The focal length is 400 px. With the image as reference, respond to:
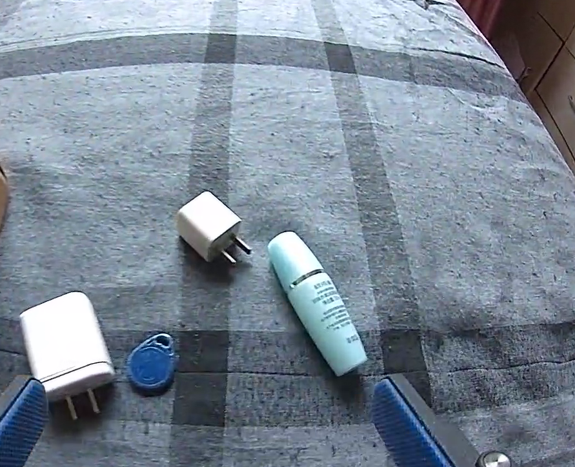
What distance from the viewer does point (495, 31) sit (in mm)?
1005

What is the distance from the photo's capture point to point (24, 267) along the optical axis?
0.211 m

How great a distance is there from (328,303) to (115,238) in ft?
0.448

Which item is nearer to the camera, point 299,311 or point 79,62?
point 299,311

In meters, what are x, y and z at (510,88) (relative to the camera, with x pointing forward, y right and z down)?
(0.390, 0.267, -0.169)

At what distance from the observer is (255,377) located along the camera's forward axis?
7.94 inches

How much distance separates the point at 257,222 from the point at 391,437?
172 mm

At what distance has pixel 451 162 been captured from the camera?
0.311 meters

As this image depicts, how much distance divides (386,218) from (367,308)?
2.68 inches

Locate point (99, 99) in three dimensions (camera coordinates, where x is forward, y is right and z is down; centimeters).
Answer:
(29.6, -15.4, -11.8)

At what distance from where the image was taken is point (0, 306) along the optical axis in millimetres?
194

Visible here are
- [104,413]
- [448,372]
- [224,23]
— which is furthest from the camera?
[224,23]

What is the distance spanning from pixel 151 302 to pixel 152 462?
9.1 cm

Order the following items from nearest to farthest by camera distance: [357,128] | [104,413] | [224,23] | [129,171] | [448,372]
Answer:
[104,413], [448,372], [129,171], [357,128], [224,23]

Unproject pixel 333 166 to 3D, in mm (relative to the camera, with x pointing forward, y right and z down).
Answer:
(288, 34, -49)

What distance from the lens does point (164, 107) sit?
0.299 meters

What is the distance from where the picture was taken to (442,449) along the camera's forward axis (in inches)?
3.14

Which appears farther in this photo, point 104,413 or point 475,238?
point 475,238

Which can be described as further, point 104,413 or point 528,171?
point 528,171

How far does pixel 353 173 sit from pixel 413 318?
0.369 ft

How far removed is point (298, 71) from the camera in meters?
0.345

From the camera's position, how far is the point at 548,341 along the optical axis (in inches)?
9.20

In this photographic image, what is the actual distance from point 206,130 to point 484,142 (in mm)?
248
